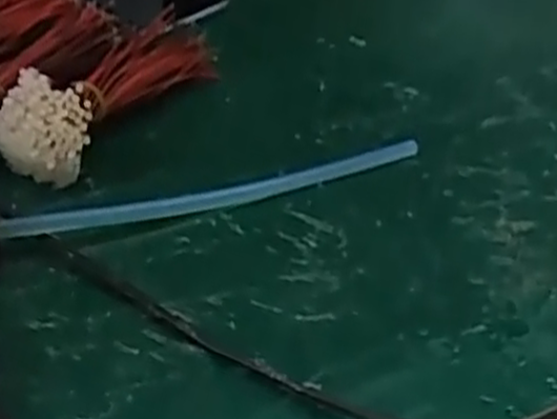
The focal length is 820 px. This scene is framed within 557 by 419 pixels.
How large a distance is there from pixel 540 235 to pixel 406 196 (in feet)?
0.21

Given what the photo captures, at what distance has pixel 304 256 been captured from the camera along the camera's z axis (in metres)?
0.35

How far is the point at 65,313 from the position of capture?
30.9 centimetres

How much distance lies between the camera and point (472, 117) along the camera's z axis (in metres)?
0.45

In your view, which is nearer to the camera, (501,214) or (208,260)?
(208,260)

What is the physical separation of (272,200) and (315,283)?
5.3 cm

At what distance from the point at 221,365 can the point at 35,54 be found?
0.21 m

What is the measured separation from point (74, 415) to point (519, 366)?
16.5 centimetres

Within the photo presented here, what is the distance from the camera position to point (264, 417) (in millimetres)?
279

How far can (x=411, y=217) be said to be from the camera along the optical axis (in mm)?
376

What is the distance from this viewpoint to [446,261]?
351mm

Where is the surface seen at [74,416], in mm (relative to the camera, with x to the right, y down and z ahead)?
(-69, 70, 272)

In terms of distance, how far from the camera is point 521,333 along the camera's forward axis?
1.053ft

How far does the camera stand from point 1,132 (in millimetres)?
360

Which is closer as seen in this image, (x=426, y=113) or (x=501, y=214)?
(x=501, y=214)

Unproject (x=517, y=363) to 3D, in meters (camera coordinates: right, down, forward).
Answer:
(0.091, 0.059, 0.310)

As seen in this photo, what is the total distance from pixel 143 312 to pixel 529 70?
314 mm

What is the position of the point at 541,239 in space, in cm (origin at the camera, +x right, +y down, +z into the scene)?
(12.0, 1.4, 37.4)

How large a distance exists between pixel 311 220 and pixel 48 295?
0.391 ft

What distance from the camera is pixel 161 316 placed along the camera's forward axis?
12.17 inches

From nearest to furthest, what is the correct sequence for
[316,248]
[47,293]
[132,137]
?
[47,293], [316,248], [132,137]

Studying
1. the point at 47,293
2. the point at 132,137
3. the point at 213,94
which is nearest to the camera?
the point at 47,293
